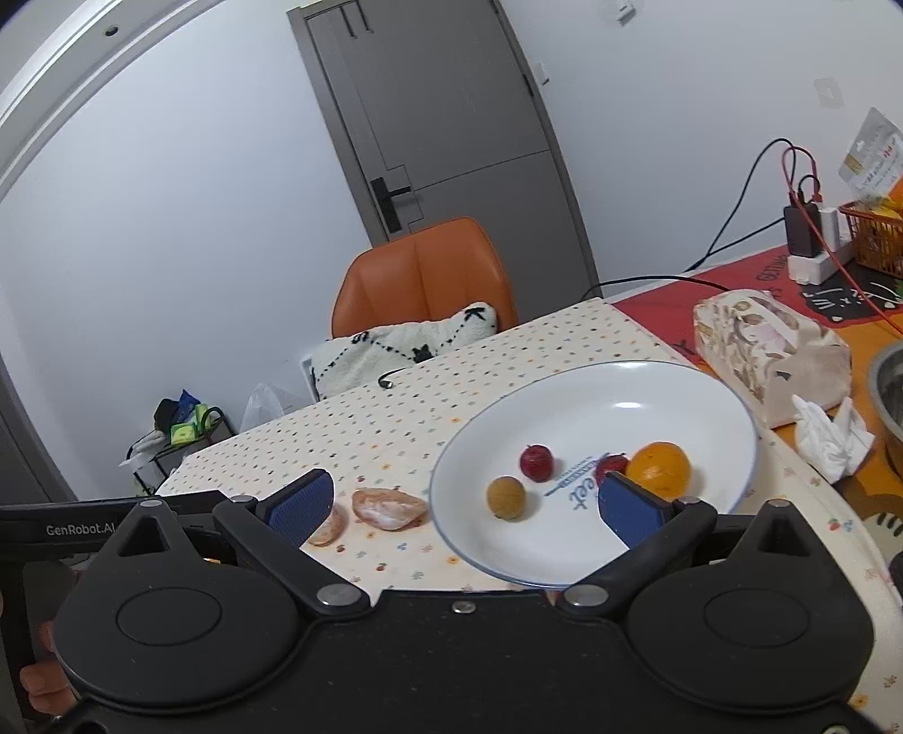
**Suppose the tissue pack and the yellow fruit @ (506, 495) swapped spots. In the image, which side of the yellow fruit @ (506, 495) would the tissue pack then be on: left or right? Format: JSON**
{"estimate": "left"}

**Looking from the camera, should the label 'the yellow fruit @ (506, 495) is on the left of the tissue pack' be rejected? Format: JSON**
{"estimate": "no"}

